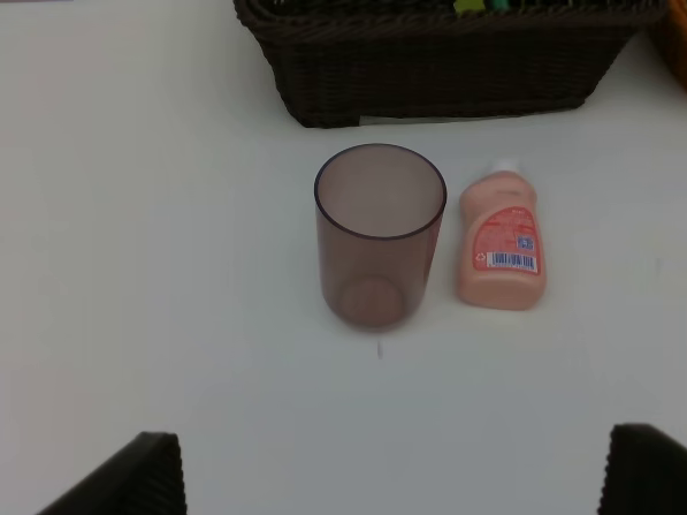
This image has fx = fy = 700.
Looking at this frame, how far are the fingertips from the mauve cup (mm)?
264

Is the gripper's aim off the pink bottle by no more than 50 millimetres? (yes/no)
no

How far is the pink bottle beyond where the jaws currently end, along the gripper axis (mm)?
283

